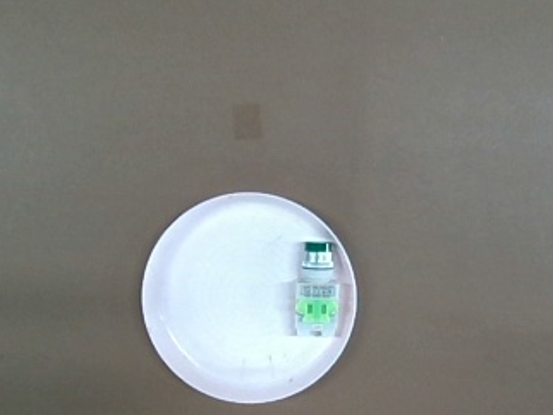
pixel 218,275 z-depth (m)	0.59
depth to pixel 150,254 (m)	0.59
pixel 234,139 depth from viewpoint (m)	0.59
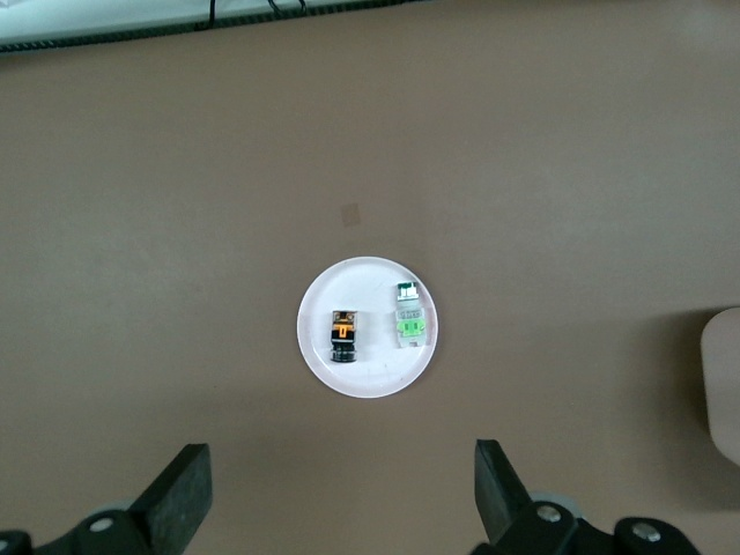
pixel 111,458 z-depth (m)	0.62
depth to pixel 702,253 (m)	0.57
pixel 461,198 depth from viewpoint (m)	0.60
